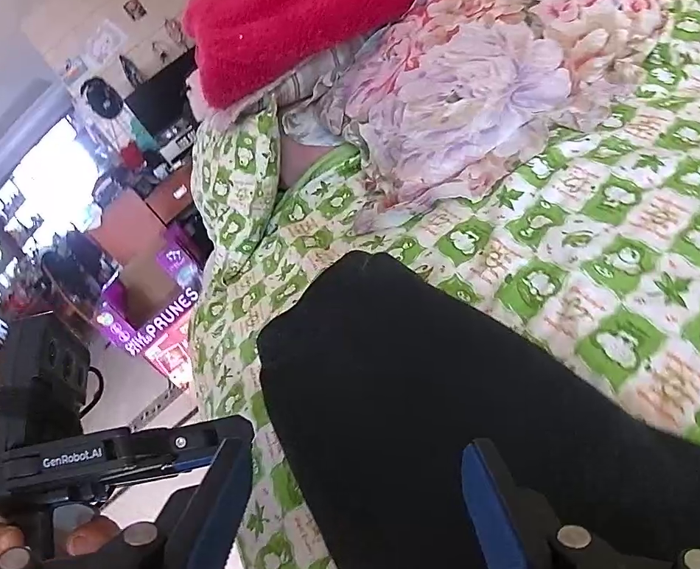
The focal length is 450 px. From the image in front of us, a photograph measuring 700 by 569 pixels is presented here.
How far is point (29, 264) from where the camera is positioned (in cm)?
347.8

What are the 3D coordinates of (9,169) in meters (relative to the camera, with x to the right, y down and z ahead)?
(-3.022, -1.113, 3.143)

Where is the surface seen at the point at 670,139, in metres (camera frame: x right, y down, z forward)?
(0.251, -0.122, 0.282)

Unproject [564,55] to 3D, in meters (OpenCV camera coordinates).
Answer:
(0.217, -0.243, 0.391)

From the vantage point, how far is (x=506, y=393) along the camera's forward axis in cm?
21.0

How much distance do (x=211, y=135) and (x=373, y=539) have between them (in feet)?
1.79

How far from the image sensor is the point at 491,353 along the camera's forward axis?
0.23 m

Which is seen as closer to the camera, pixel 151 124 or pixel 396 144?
pixel 396 144

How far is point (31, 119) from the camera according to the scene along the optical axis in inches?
119.44

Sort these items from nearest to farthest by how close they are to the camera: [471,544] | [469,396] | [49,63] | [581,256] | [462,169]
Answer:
1. [471,544]
2. [469,396]
3. [581,256]
4. [462,169]
5. [49,63]

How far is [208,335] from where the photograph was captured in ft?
1.61

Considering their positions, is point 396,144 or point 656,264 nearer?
point 656,264

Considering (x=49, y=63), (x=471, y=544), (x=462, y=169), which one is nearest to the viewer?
(x=471, y=544)

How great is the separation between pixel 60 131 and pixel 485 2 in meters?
3.99

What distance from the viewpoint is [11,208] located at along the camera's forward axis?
328.6 cm

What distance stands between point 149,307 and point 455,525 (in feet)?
7.24

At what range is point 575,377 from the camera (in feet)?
0.65

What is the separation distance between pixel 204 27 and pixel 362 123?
0.712 ft

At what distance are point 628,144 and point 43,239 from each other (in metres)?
4.40

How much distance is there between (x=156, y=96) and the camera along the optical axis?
7.224ft

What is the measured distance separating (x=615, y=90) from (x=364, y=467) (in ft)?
1.34

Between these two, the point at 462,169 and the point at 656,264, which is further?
the point at 462,169

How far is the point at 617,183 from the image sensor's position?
0.945 feet
